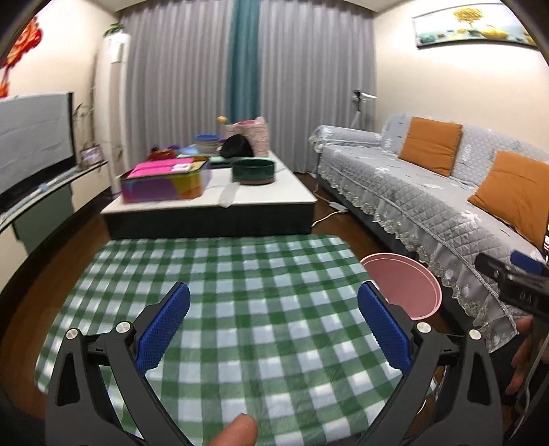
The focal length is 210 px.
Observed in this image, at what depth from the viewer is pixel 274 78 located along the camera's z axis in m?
1.884

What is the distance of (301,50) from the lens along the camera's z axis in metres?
1.748

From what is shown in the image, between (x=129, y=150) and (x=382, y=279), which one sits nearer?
(x=382, y=279)

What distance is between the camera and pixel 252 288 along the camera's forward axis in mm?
388

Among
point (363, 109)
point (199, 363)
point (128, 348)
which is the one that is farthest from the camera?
point (363, 109)

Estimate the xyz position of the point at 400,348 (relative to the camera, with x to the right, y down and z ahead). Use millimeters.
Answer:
(49, 48, 61)

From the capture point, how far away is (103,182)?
1.373 meters

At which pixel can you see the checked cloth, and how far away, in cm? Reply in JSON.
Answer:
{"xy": [223, 292], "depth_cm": 37.5}

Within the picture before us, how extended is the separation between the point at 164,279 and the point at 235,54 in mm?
2271

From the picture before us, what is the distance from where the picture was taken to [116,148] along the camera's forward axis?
147.0 centimetres

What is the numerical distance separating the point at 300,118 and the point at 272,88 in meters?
0.463

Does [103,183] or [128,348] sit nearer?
[128,348]

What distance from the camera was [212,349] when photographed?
265 mm

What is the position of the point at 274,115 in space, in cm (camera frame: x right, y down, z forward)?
(-0.4, -117.5, 208.9)

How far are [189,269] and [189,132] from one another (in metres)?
2.041

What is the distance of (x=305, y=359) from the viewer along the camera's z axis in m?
0.258

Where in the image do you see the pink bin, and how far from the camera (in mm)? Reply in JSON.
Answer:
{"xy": [405, 285], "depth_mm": 531}

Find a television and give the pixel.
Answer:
(34, 144)

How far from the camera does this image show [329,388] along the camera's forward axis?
0.211 metres

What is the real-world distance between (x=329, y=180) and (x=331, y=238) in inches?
47.00
